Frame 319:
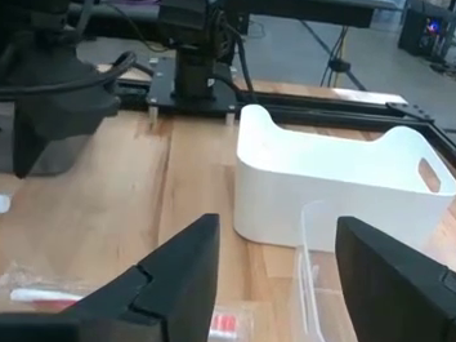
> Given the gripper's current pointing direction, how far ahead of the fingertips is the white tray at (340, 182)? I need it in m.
0.216 m
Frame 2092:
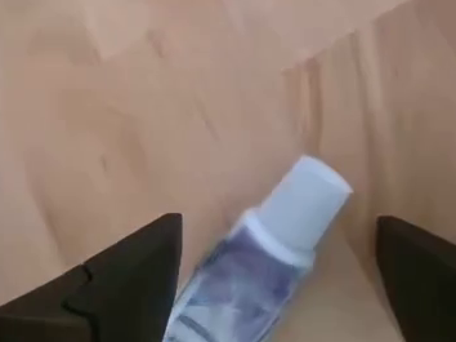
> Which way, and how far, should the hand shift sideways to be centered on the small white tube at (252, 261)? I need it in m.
left by 0.010 m
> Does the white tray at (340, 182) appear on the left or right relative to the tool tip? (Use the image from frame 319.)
right
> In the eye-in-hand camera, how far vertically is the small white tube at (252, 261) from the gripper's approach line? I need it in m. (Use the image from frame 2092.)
down by 0.006 m
